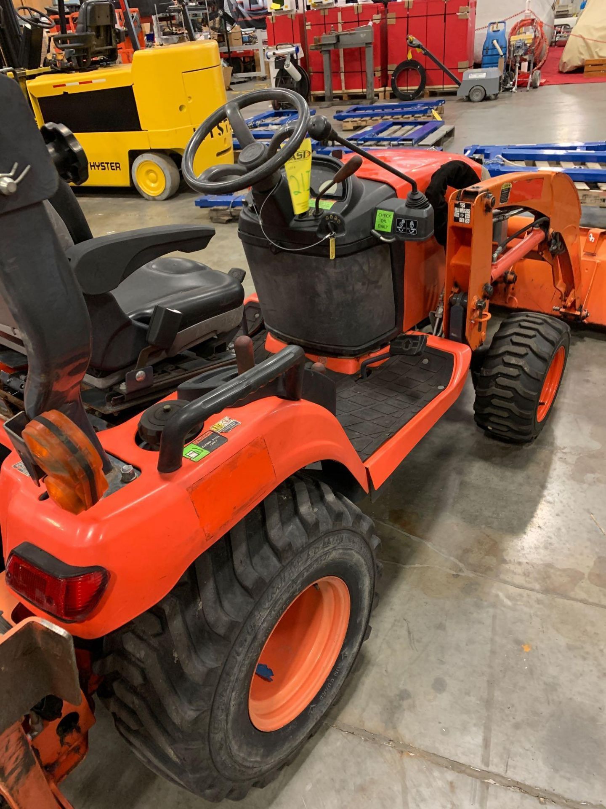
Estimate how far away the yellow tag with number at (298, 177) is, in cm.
206.8
